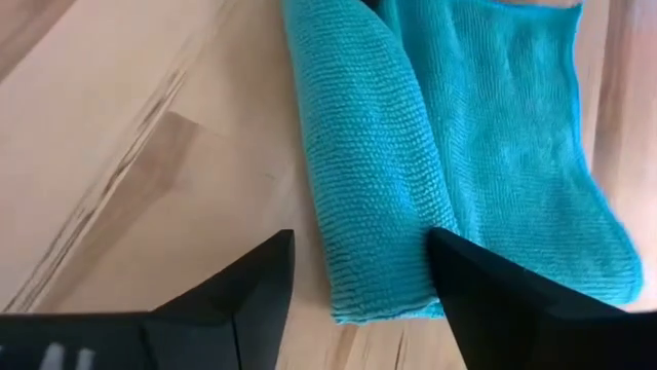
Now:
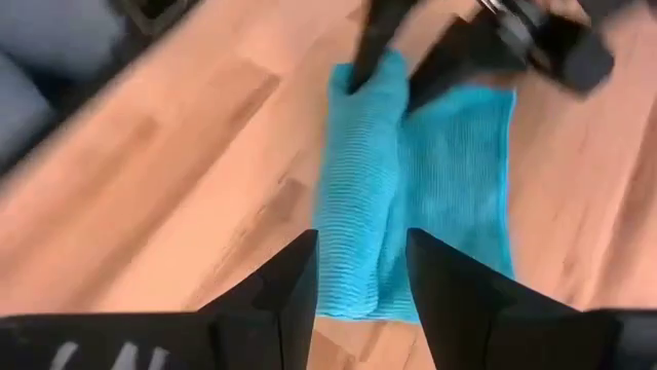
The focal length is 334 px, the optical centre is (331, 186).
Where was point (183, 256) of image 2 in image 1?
out of view
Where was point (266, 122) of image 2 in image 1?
[111, 14]
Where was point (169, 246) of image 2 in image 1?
out of view
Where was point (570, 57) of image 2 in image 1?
moved
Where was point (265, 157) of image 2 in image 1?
[116, 77]
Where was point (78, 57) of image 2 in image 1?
out of view
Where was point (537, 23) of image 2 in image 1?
moved
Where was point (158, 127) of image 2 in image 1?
out of view
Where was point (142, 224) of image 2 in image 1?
out of view
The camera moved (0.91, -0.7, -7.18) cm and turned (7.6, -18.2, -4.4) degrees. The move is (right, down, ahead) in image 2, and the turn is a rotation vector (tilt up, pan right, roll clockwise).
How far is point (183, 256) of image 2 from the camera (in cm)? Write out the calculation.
Same point in image 1: out of view, so can't triangulate
Estimated depth ≈ 18.3 cm
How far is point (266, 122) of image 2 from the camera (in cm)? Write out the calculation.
Same point in image 1: (111, 14)
Lens distortion: small
Corrected for the turn = (111, 14) rotated by (-7.6, 18.2, 4.4) degrees = (257, 75)
Parallax in y = 75 − 122 = -47 px
Pixels from centre = 75 − 186 = -111 px
Depth = (focal length × move down − pixels from centre × move ahead) / parallax = (334 × (-0.7) − (-111) × (-7.18)) / (-47) = (-233.8 − 796.98) / (-47) = -1030.78 / (-47) = 21.9 cm
